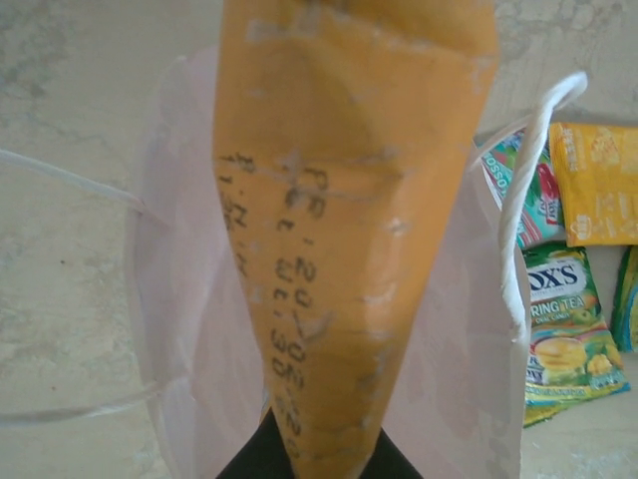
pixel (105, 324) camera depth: 39.8 centimetres
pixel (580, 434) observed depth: 39.4 centimetres
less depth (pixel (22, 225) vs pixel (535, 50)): pixel (22, 225)
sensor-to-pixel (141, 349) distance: 39.1 centimetres
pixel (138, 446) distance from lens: 37.6 centimetres
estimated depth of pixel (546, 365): 37.9 centimetres
